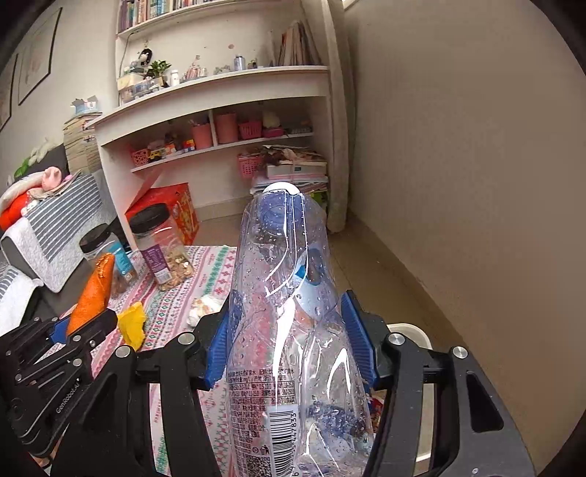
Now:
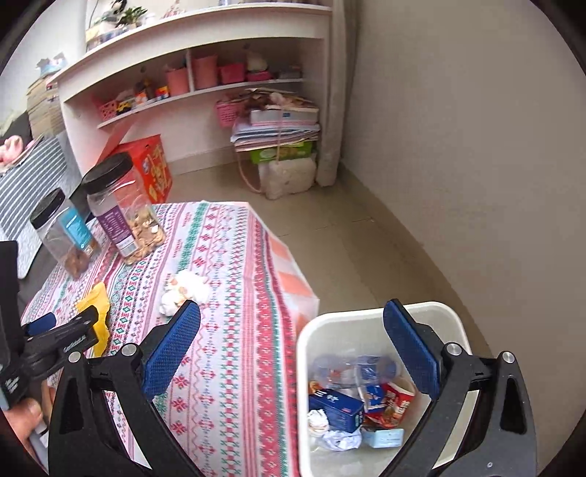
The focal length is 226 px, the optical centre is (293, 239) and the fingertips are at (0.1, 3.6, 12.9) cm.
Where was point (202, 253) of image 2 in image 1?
[222, 285]
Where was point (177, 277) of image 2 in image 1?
[202, 299]
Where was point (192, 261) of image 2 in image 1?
[214, 290]
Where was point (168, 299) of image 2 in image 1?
[194, 313]
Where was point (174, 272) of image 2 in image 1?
[199, 297]
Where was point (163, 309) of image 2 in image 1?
[189, 320]
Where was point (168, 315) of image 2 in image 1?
[192, 326]
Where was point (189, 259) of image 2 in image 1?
[211, 288]
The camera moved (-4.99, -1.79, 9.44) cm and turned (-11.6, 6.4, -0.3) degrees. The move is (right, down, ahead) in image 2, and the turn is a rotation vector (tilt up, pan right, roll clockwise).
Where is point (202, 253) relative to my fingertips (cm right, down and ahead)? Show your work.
Match in image 1: (222, 285)
Lens distortion: too large to triangulate
Depth by eye ≈ 32.2 cm
Right of the camera ≈ -13.7 cm
Down from the camera ≈ 2.1 cm
Offset = (right, down, depth) - fingertips = (-13.7, 2.1, 32.2) - (0.1, 3.6, 12.9) = (-13.8, -1.5, 19.3) cm
If I closed now, would that point be between the fingertips? no
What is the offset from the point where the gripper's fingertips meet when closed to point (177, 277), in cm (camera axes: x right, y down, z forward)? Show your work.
Match in image 1: (202, 299)
Lens distortion: too large to triangulate
Depth by eye ≈ 24.6 cm
Right of the camera ≈ -14.1 cm
Down from the camera ≈ 4.6 cm
Offset = (right, down, depth) - fingertips = (-14.1, 4.6, 24.6) - (0.1, 3.6, 12.9) = (-14.2, 1.0, 11.7) cm
If I closed now, would that point be between the fingertips? no
